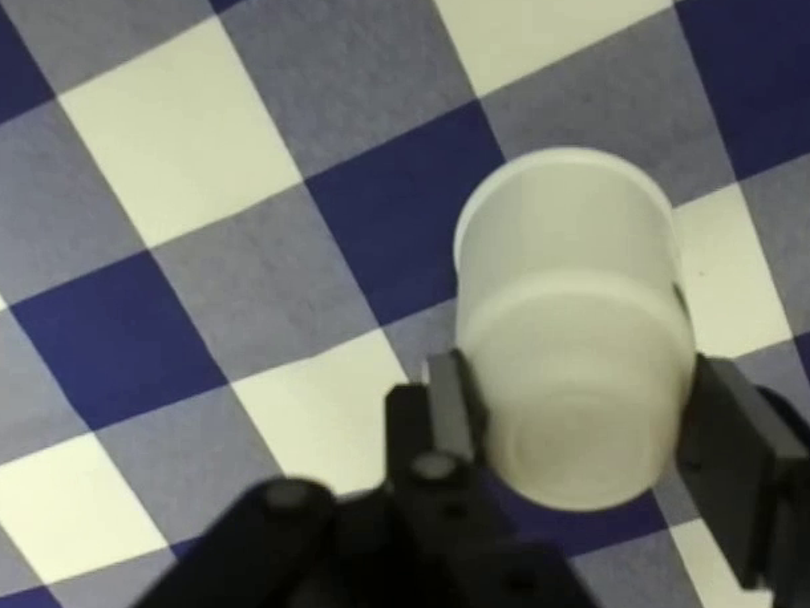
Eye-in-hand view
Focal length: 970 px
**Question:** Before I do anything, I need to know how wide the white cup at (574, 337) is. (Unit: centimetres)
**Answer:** roughly 4 centimetres

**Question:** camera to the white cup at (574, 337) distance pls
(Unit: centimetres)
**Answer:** roughly 15 centimetres

